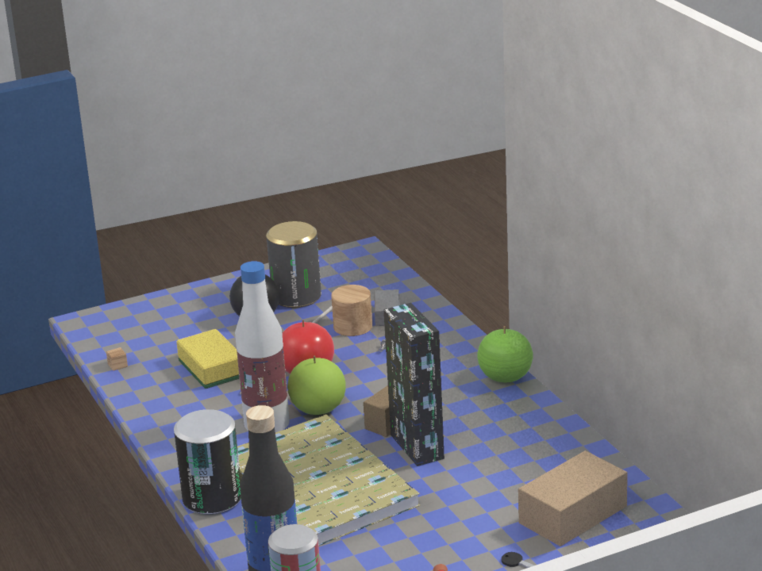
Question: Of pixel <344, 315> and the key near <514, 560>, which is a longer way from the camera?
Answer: Pixel <344, 315>.

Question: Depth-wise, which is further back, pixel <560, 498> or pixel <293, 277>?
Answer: Pixel <293, 277>.

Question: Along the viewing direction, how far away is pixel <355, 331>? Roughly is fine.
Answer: Approximately 9ft.

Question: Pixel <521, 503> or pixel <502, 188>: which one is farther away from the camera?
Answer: Pixel <502, 188>.

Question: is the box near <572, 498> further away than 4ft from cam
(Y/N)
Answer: Y.

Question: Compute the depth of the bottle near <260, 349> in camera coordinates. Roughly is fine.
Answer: Approximately 8ft.

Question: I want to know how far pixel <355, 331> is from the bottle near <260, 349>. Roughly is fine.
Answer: Approximately 1ft.

